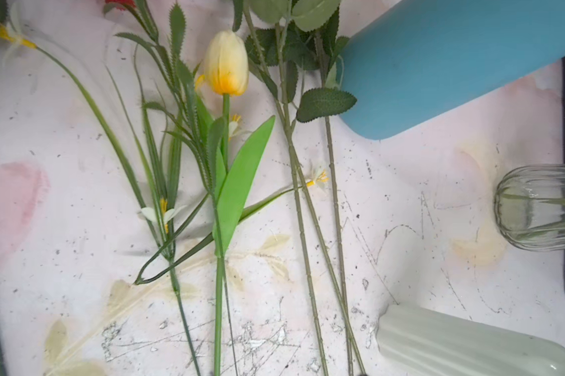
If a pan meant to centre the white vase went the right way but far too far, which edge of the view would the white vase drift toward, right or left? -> left
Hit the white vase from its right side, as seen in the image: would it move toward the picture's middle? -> yes
